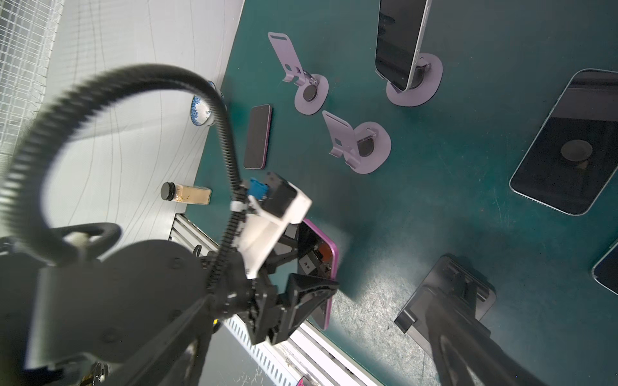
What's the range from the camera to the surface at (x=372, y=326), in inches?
Estimated at 13.2 inches.
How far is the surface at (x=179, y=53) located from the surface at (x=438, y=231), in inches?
roughly 28.7 inches
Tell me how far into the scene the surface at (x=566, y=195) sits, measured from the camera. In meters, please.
0.245 meters from the camera.
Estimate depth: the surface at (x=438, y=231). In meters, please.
Somewhere near 0.308 meters.
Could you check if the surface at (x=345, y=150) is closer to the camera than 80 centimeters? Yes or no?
yes
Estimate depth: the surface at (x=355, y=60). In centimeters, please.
The surface at (x=355, y=60) sits about 42.4 centimeters away.
